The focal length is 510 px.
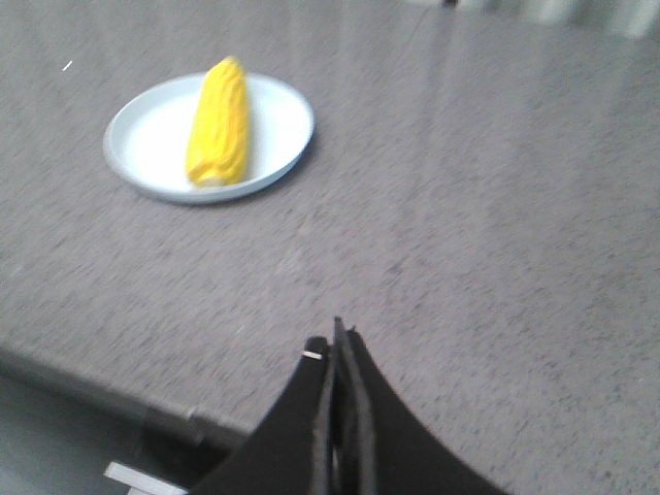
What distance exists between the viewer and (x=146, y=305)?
355 millimetres

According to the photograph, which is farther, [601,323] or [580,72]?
[580,72]

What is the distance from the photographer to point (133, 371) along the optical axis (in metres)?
0.320

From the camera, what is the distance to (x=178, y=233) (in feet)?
1.322

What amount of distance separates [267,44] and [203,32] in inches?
3.46

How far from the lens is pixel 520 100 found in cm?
54.6

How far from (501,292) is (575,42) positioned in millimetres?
434

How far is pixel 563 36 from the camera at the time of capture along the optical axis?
0.650 m

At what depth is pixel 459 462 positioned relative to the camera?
2.65 inches

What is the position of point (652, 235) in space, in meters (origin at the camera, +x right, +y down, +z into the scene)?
(0.259, 0.000, 0.408)

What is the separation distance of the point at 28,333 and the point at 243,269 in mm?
147

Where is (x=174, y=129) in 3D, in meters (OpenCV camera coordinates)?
(-0.147, -0.103, 0.494)

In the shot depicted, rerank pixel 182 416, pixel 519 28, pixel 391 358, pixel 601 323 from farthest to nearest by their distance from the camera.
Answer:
pixel 519 28, pixel 601 323, pixel 391 358, pixel 182 416

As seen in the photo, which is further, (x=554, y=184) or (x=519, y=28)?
(x=519, y=28)

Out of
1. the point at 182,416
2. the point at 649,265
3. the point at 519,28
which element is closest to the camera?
the point at 182,416

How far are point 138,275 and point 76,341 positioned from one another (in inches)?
2.40

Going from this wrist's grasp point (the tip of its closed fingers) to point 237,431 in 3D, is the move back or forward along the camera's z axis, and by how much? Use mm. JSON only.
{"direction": "forward", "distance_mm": 183}

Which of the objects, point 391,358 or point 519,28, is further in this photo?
point 519,28

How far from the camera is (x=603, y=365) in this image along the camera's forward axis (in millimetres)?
327

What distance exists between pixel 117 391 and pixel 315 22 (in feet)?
1.744

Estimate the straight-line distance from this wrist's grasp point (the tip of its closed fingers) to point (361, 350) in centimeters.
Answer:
1.6

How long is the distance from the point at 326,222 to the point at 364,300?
8.4cm

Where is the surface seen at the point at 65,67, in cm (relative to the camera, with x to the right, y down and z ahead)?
(-29.5, -19.0, 58.0)

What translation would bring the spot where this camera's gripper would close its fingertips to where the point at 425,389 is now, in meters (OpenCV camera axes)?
(0.058, 0.063, 0.197)

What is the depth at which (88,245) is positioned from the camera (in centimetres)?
39.3

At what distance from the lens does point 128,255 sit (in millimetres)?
387

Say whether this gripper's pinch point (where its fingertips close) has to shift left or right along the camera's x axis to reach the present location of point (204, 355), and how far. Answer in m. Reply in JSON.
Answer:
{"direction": "left", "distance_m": 0.082}
